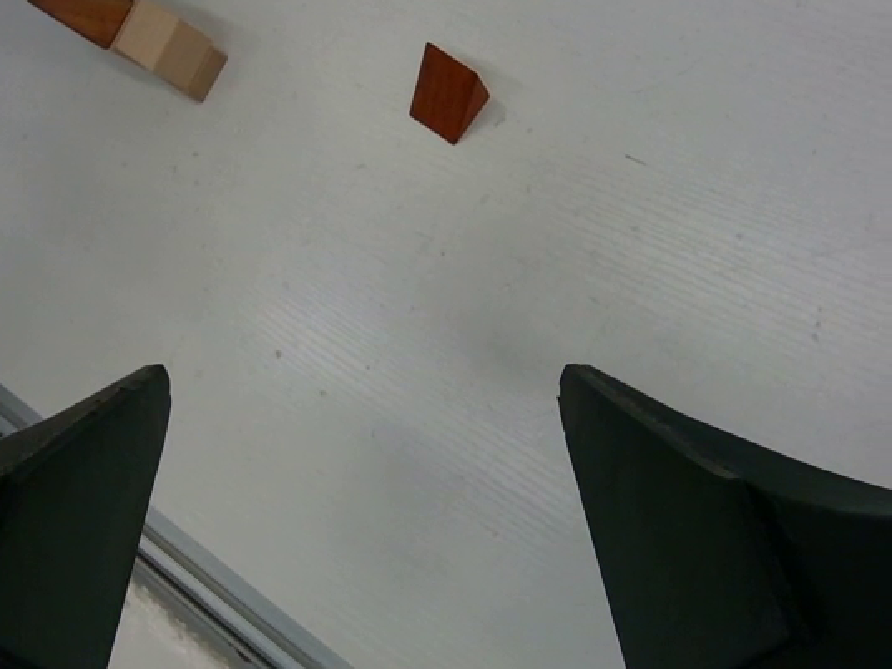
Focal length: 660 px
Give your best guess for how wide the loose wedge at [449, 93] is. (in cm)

Just about 3.3 cm.

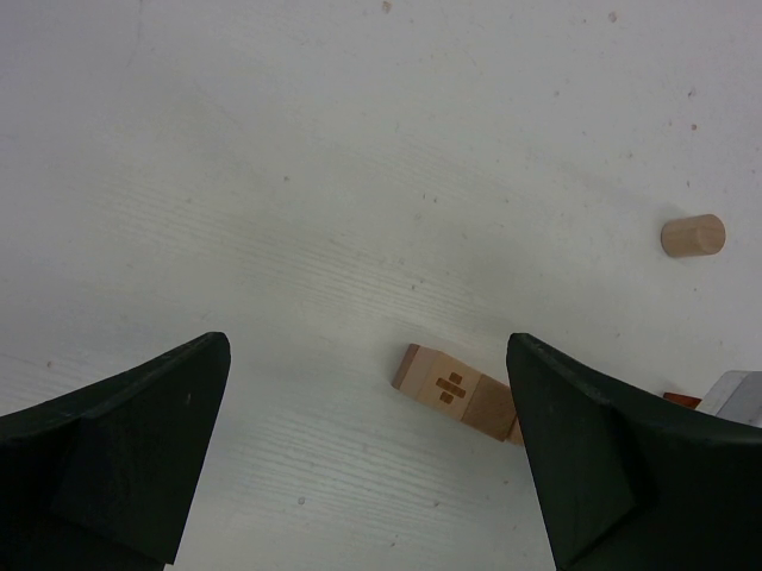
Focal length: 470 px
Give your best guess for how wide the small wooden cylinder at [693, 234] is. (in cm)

Just about 2.9 cm.

